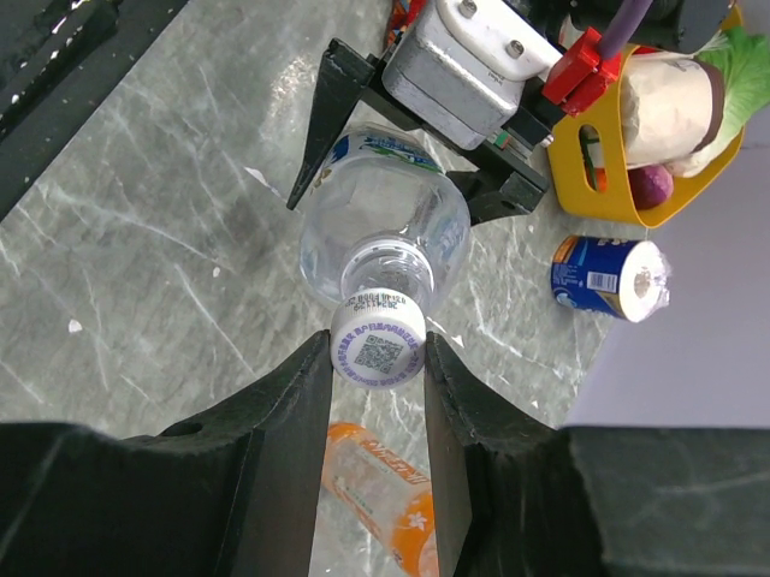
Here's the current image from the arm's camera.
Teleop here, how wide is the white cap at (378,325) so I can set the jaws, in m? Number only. 0.028
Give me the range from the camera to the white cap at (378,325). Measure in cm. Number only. 13.8
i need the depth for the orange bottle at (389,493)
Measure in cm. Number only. 37.3
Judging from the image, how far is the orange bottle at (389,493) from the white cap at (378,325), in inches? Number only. 11.1
